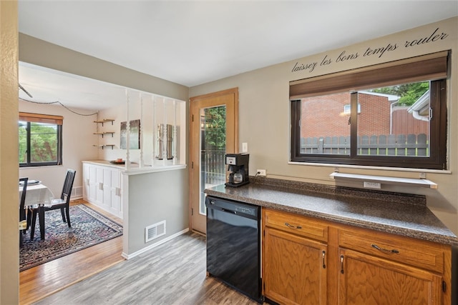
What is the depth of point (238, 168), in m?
2.33
